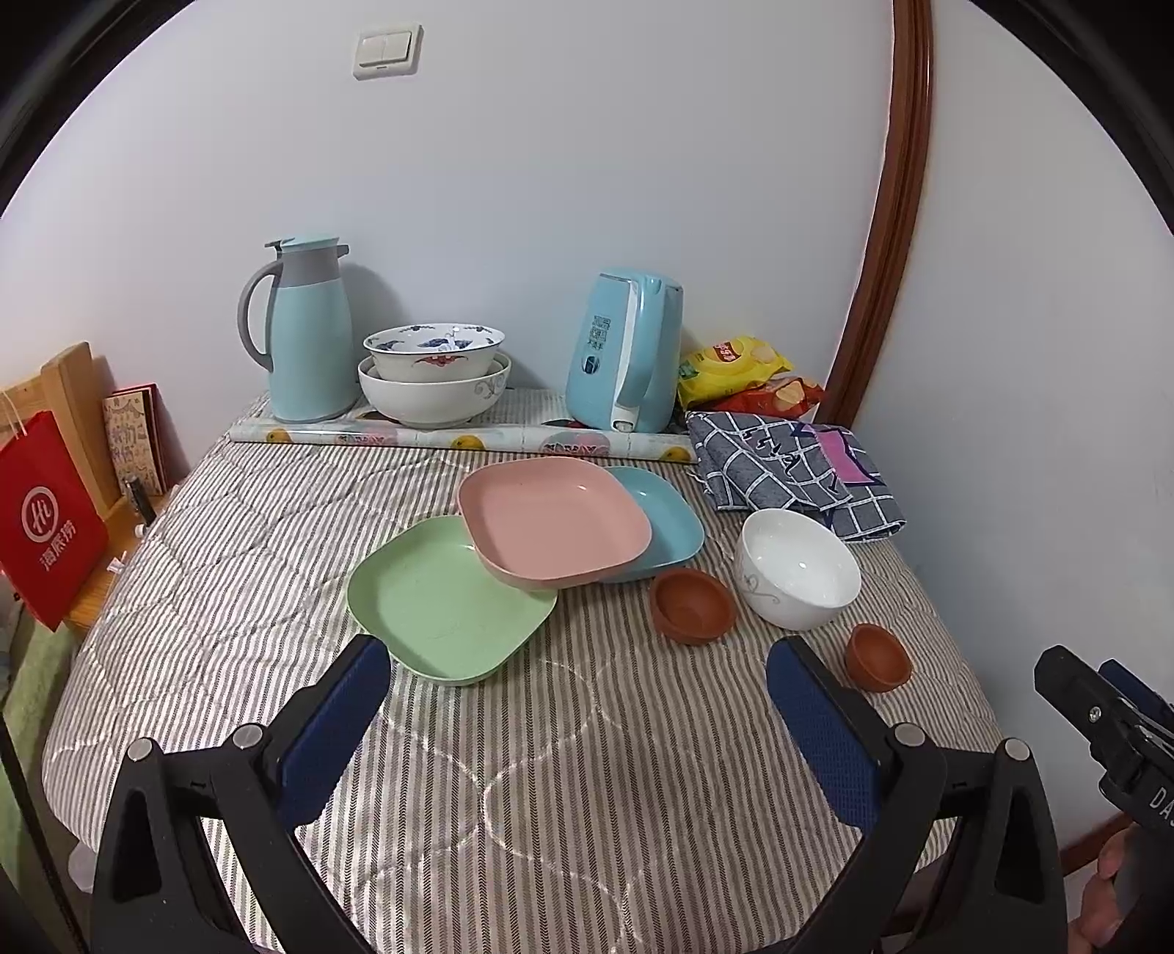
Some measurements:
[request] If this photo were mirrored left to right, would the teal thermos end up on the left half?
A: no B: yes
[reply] A
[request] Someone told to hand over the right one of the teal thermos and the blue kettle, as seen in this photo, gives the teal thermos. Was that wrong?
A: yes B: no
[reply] A
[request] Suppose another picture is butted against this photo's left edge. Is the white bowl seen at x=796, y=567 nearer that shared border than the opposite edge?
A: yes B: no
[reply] B
